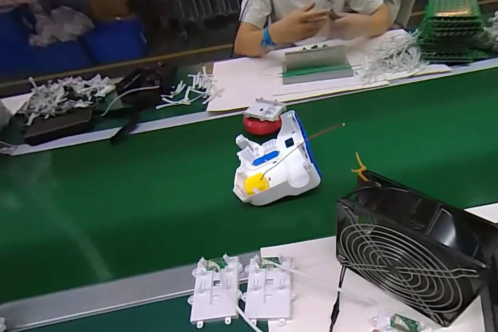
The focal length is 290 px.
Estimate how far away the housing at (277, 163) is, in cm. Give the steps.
Opposite edges: (233, 188), (313, 158)
Actual span ≈ 16.4 cm
Apparent span = sqrt((313 - 233)^2 + (188 - 158)^2) = 85 px
Distance from the camera = focal length * actual span / apparent span = 290 * 16.4 / 85 = 56.0 cm
